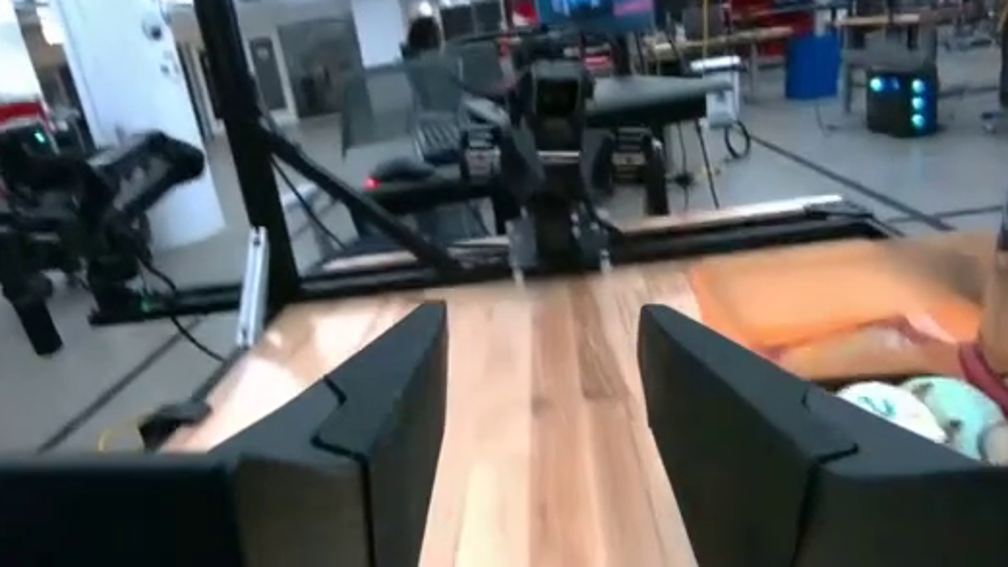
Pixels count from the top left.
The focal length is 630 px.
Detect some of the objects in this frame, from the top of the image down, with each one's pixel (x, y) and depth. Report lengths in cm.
- blue bin: [811, 60]; 589.0 cm
- black computer tower: [900, 101]; 493.7 cm
- orange bin: [852, 308]; 57.4 cm
- round green-white object: [966, 415]; 31.9 cm

